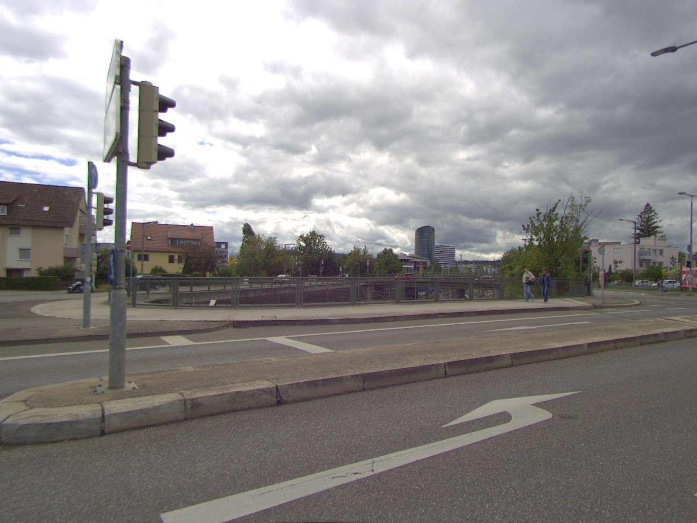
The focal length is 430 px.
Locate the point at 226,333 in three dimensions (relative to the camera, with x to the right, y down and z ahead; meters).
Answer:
(-2.95, 1.66, 10.16)

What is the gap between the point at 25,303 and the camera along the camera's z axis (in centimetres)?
1705

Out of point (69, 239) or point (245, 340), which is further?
point (69, 239)

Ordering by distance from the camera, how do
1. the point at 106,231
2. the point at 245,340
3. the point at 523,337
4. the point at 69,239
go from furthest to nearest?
the point at 69,239, the point at 245,340, the point at 523,337, the point at 106,231

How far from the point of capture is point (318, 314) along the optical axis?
43.5 feet

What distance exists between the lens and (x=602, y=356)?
7.43m

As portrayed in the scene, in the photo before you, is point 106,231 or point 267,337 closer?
point 106,231

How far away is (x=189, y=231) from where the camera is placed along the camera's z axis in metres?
75.5

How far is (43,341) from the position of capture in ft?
28.6

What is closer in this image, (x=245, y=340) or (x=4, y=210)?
(x=245, y=340)

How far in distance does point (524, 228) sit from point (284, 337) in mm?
26456

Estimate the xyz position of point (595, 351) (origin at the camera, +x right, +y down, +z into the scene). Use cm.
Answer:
(436, 153, 785)

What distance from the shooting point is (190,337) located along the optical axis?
9544 millimetres

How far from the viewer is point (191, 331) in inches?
406

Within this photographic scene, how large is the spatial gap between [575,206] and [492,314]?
16.8 metres

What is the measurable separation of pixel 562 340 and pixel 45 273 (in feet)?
140

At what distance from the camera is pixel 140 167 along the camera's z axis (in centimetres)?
454

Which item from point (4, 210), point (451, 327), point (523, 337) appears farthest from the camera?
point (4, 210)

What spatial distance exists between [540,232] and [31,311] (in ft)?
100

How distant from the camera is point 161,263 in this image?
7204 cm

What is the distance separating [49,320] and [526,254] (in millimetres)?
34762

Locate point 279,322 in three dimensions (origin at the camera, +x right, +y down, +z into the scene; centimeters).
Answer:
(-205, 172, 1244)

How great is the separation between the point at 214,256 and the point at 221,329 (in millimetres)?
51706
